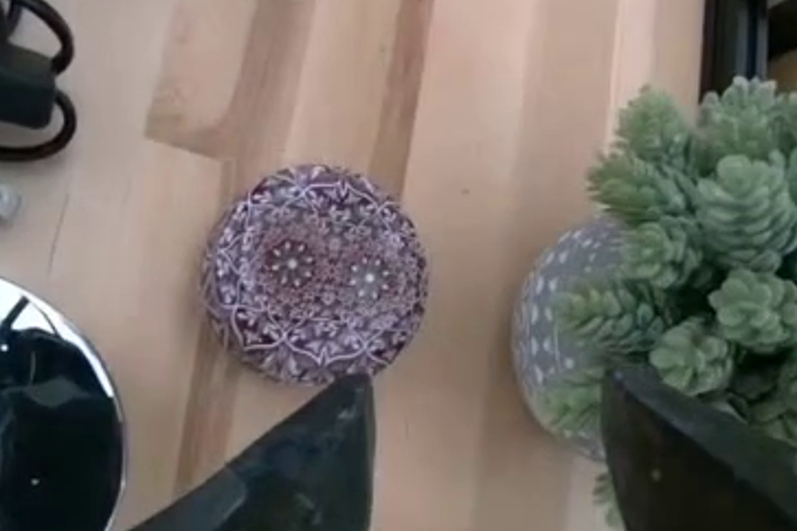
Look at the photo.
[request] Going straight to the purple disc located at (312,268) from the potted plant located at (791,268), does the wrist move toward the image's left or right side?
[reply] left
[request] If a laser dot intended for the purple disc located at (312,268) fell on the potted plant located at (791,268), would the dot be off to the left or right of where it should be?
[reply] right
